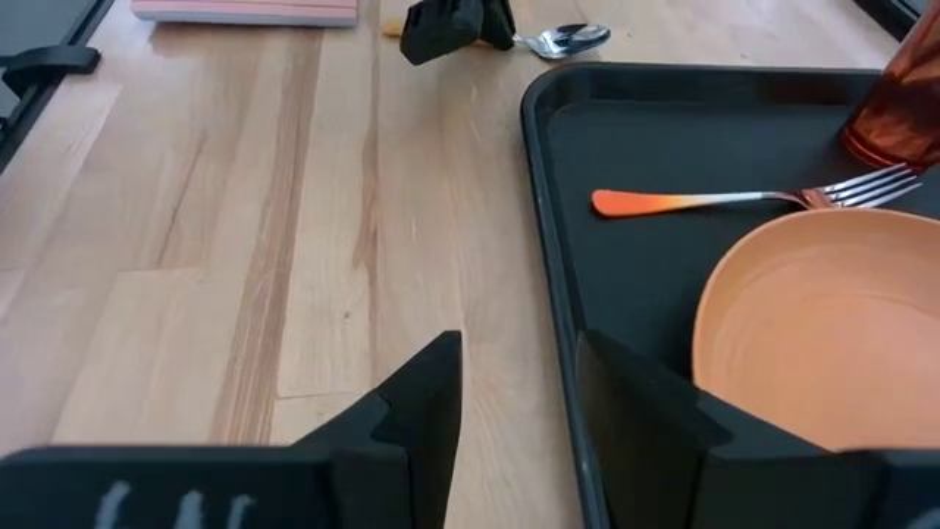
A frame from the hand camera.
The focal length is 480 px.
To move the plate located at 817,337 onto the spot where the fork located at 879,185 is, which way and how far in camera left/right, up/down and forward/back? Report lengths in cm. right by 9.6 cm, up by 9.4 cm, forward by 7.4 cm
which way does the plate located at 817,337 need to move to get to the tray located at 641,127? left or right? left
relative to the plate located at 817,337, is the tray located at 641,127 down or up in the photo up
